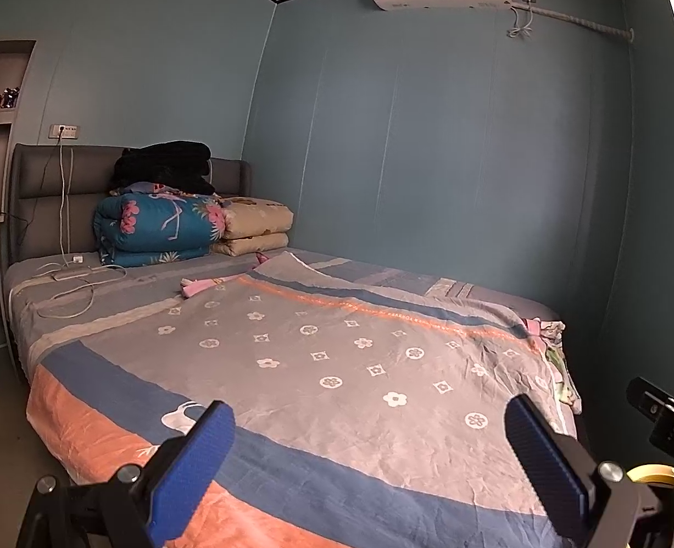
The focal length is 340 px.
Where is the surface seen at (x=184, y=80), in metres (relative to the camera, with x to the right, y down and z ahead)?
(-1.112, -1.398, 1.959)

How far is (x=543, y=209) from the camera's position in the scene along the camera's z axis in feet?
5.09

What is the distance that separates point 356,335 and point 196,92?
2225 mm

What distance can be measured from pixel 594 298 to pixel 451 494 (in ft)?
5.42

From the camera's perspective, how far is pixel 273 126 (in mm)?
2448

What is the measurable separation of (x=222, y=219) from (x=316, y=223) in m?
0.74

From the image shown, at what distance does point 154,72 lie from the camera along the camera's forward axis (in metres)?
1.73

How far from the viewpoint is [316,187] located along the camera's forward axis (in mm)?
2290

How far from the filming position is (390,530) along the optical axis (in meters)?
0.30

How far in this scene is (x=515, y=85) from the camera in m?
1.53

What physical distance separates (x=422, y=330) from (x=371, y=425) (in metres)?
0.46

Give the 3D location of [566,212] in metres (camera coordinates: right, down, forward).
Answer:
(1.208, -0.359, 1.486)

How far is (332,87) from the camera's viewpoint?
2.14 metres

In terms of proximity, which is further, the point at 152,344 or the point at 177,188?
the point at 177,188

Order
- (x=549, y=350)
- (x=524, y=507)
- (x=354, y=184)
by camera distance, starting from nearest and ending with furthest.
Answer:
(x=524, y=507) < (x=549, y=350) < (x=354, y=184)

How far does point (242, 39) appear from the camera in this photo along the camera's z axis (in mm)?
2231

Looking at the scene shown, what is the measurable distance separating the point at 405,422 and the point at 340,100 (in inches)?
84.73

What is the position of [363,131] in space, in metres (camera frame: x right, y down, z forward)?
(0.157, -0.931, 2.059)

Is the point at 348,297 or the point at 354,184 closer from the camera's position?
the point at 348,297

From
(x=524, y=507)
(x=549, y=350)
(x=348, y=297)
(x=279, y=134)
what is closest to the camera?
(x=524, y=507)

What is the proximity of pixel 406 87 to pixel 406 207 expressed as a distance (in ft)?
2.59

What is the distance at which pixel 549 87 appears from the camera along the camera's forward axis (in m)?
1.43

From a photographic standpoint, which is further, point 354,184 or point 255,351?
point 354,184
